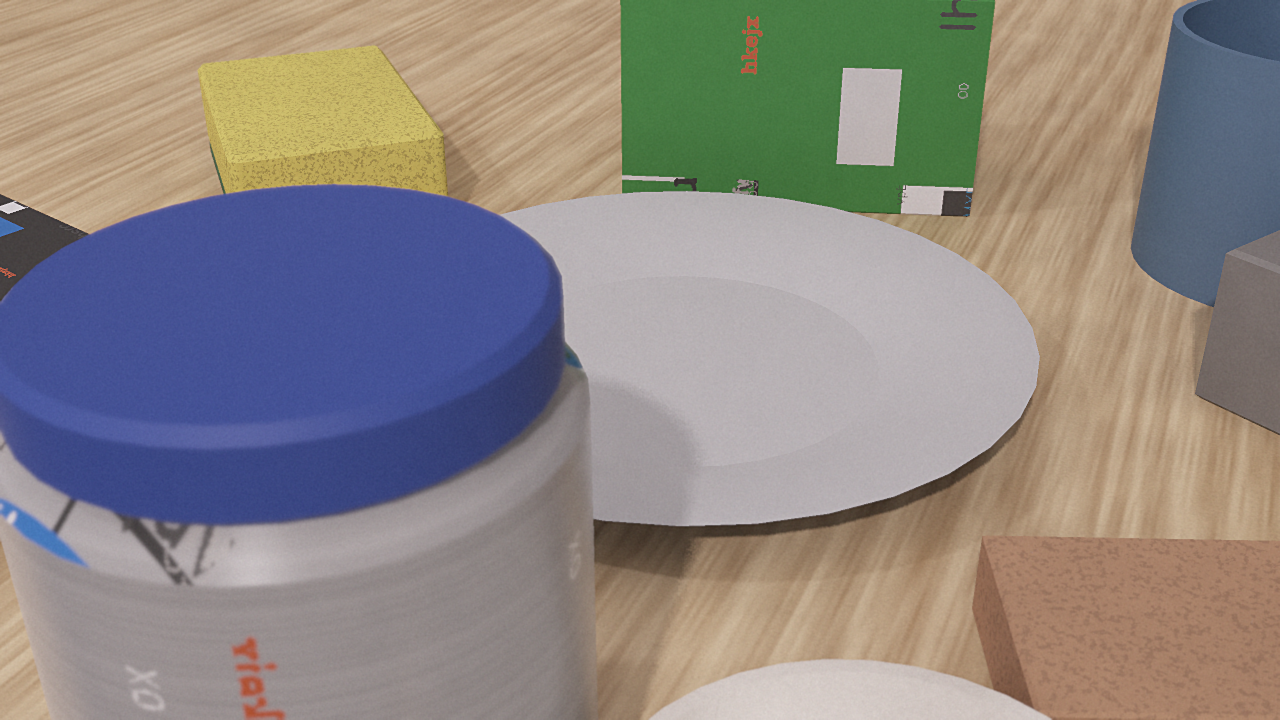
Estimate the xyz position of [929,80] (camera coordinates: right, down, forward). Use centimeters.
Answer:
(9.9, -9.5, 47.5)

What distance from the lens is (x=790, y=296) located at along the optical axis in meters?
0.43

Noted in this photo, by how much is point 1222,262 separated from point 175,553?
0.35 m

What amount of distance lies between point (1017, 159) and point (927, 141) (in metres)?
0.08

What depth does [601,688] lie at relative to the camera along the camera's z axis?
286mm

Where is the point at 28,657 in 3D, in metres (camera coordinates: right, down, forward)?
(-0.130, 0.063, 0.295)

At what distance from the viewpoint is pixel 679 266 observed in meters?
0.45

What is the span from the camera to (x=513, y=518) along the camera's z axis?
0.19 metres

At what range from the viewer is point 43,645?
0.640ft

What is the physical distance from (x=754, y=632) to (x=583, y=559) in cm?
9.8

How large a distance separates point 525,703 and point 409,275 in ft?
0.21

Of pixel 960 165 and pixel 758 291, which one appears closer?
pixel 758 291

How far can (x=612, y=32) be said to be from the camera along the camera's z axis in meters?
0.70

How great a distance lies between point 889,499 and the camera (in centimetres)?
34.5

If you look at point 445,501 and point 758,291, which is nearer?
point 445,501

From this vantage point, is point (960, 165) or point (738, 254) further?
point (960, 165)

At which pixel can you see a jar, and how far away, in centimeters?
[300,465], 17.0 centimeters

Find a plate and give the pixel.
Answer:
(775, 354)

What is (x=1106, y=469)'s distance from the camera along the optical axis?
1.170 feet
